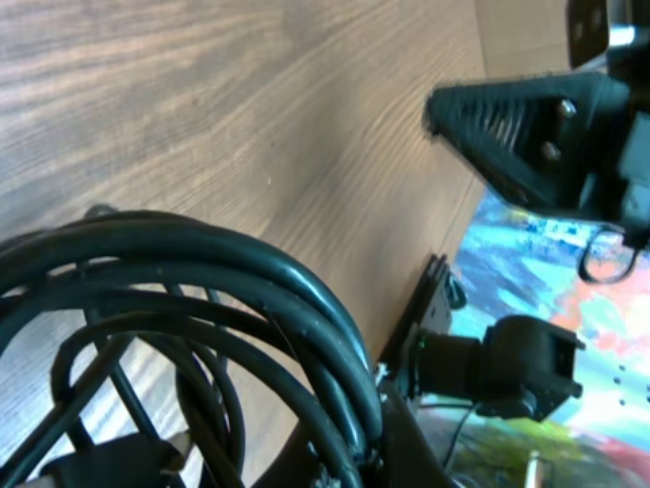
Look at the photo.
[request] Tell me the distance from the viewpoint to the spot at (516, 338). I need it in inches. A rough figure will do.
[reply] 15 in
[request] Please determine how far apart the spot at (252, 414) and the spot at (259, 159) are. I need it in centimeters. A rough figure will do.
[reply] 17 cm
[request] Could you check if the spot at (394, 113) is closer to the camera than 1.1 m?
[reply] yes
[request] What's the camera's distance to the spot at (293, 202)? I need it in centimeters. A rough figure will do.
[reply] 33 cm
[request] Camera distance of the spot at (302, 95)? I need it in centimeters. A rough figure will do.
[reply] 34 cm
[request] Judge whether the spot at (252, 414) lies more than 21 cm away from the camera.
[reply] yes
